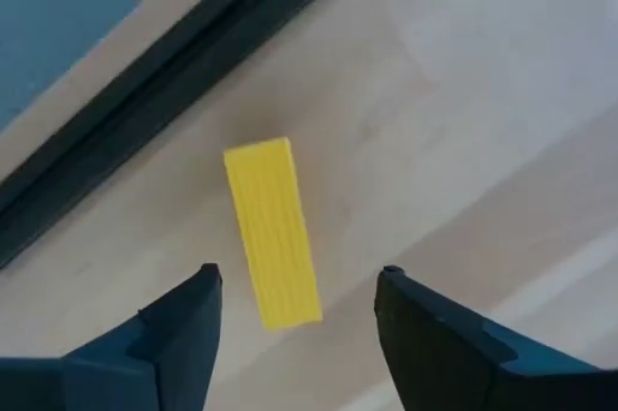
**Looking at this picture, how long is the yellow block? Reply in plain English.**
Estimated 0.071m.

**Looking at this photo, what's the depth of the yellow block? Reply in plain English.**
Maybe 0.144m.

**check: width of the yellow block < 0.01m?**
no

